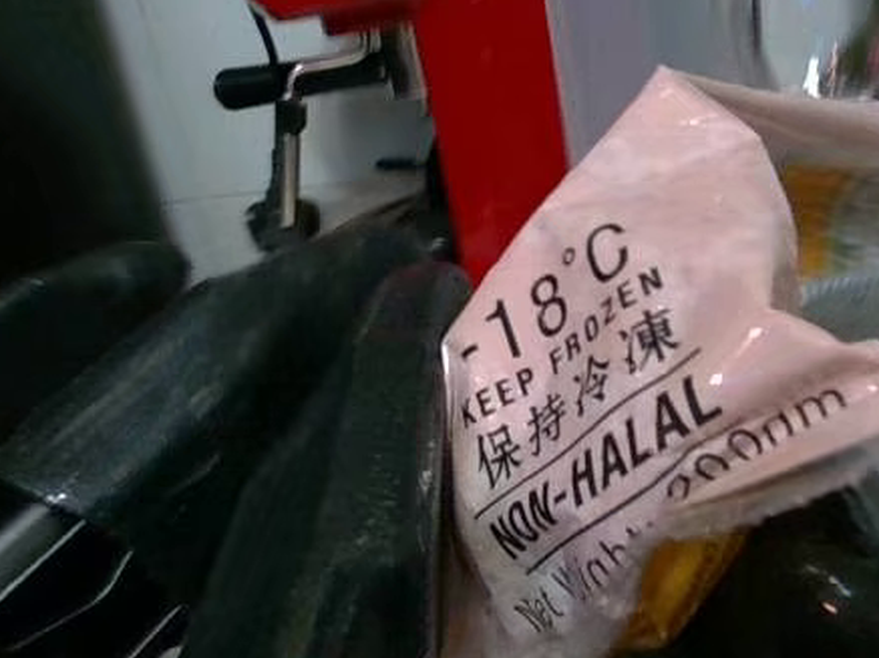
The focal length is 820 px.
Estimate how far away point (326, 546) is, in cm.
5.5
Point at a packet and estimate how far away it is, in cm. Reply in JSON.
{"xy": [648, 405], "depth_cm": 5.8}
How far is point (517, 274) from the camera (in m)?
0.069
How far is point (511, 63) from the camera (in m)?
0.363
